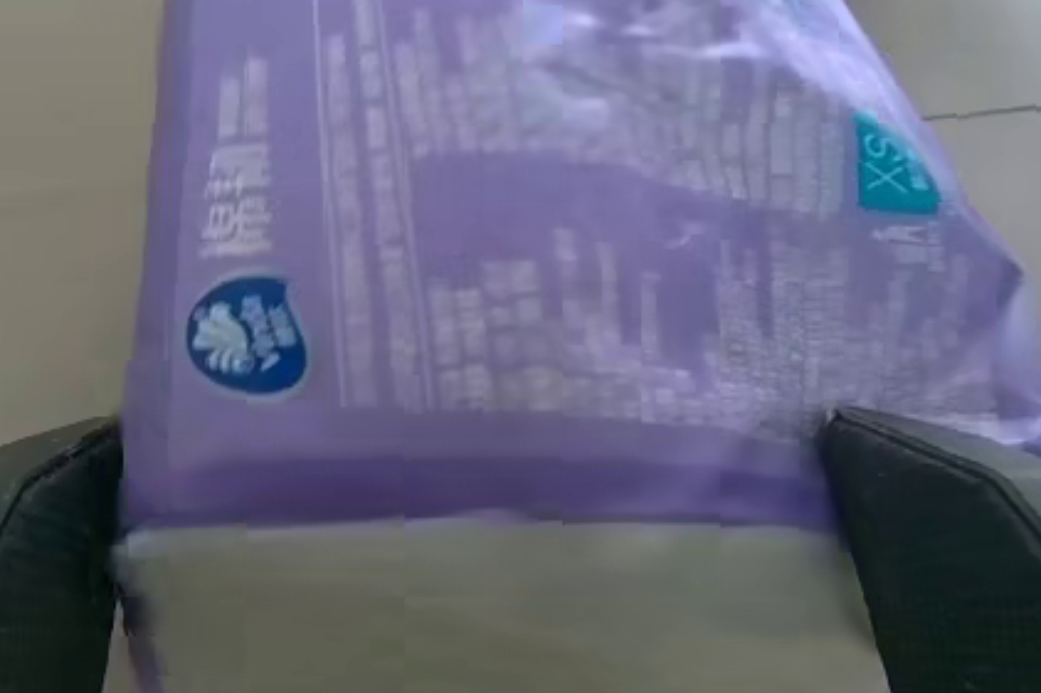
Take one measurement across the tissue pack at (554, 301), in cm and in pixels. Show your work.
Physical size ≈ 9.7 cm
Edge pixels: (141, 279), (1035, 327)
Apparent size = √((1035 - 141)² + (327 - 279)²) = 895 px
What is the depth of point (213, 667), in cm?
9.0
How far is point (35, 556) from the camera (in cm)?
7.6
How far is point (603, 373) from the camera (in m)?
0.089
